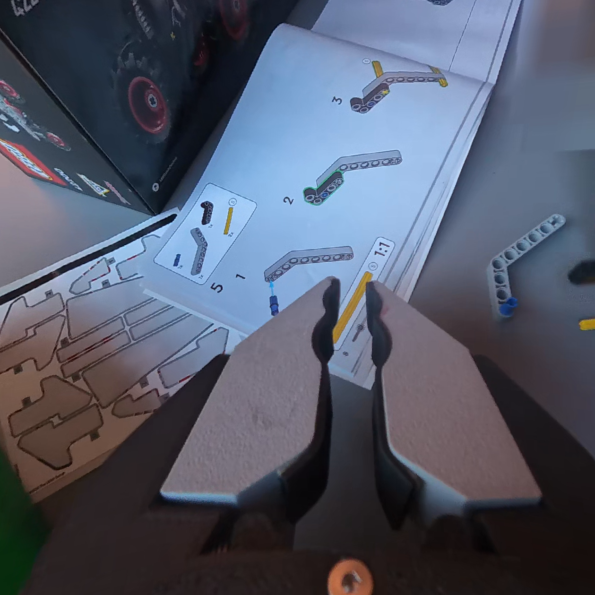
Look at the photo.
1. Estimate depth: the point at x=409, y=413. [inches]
3 inches.
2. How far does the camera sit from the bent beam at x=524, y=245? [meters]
0.17 meters.
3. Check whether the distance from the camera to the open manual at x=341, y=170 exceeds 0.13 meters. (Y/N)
Y.
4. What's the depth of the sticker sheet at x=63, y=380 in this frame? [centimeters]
20 centimeters.
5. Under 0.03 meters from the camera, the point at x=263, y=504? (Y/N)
N.
